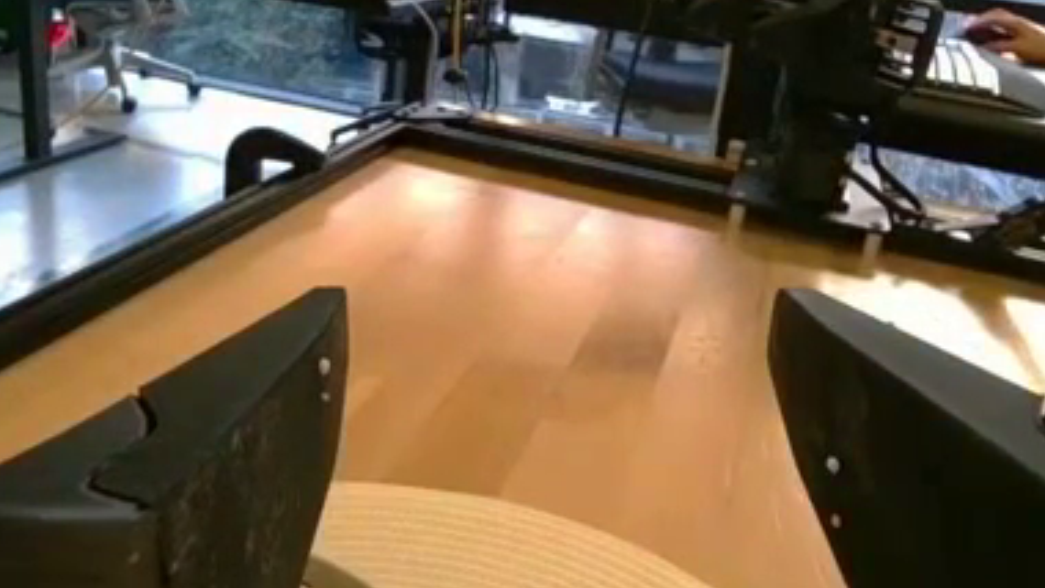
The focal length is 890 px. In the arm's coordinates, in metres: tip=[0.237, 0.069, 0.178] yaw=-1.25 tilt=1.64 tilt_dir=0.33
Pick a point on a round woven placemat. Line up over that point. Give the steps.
Round woven placemat: pixel (534, 581)
Where the gripper would land: below the image
Error right in the image ~ 0.031 m
Error up in the image ~ 0.171 m
Image right, in the arm's axes = (cos(yaw), sin(yaw)) = (cos(-1.25), sin(-1.25)) = (0.315, -0.949)
Image up, in the arm's axes = (-sin(yaw), cos(yaw)) = (0.949, 0.315)
Move = error right * image right + error up * image up = 0.031 * (0.315, -0.949) + 0.171 * (0.949, 0.315) = (0.172, 0.024) m
New position = tip + move = (0.237, 0.069) + (0.172, 0.024) = (0.409, 0.093) m
Distance to move = sqrt(0.172**2 + 0.024**2) = 0.174 m
Lined up before the move (within 0.02 m)? 0.174 >= 0.02, so no
